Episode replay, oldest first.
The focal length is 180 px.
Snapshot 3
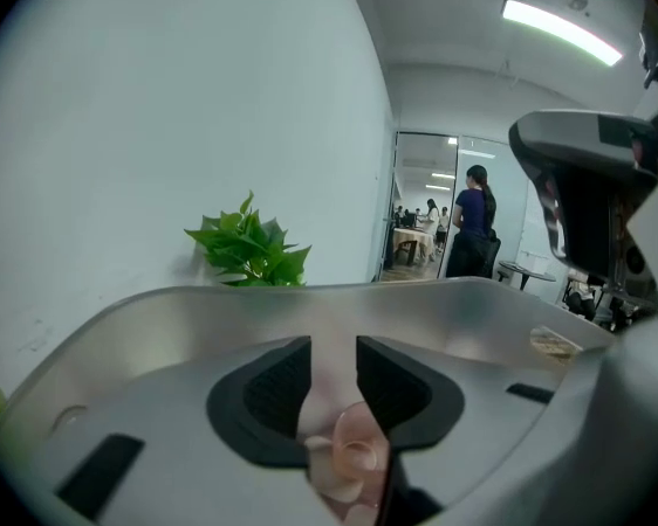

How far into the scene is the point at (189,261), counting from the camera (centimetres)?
Around 27.6 centimeters.

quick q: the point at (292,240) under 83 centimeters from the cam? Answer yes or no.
yes

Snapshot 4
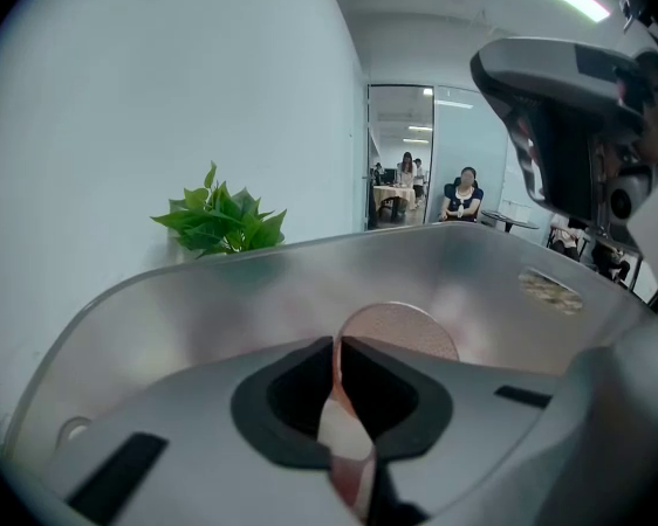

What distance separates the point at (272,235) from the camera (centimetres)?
It's about 27.6 centimeters away.

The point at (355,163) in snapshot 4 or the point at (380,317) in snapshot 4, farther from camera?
The point at (355,163) in snapshot 4 is the farther one.

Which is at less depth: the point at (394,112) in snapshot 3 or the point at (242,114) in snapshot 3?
Should be the point at (242,114) in snapshot 3.

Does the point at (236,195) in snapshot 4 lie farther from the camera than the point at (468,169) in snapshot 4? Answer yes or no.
no

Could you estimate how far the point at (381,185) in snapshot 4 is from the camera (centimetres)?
It's 295.3 centimeters away.

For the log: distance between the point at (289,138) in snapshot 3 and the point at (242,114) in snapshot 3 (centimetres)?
~17.0 centimeters

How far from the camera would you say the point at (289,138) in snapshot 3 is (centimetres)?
About 43.0 centimeters.

